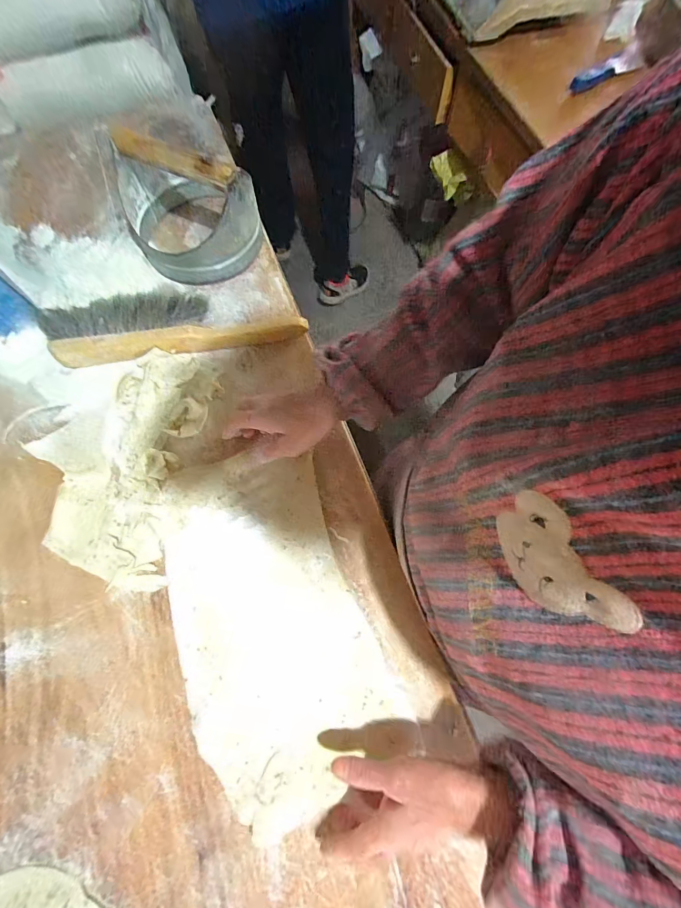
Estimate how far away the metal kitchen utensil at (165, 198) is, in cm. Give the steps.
Edges: (110, 192), (253, 192)
Physical size across the line of sight ≈ 19.3 cm
Size in the image = 253 − 110 = 143 px
Focal length ≈ 390 px
Distance from the camera = focal length × physical size / size in the image = 390 × 19.3 / 143 = 52.6 cm
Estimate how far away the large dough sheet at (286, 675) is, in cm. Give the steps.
Edges: (179, 471), (319, 819)
Physical size across the line of sight ≈ 39.5 cm
Size in the image = √((319 − 179)² + (819 − 471)²) = 375 px
Distance from the camera = focal length × physical size / size in the image = 390 × 39.5 / 375 = 41.1 cm
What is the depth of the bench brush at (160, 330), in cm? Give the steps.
Edges: (47, 347), (301, 316)
Physical size across the line of sight ≈ 33.8 cm
Size in the image = √((301 − 47)² + (347 − 316)²) = 256 px
Distance from the camera = focal length × physical size / size in the image = 390 × 33.8 / 256 = 51.5 cm
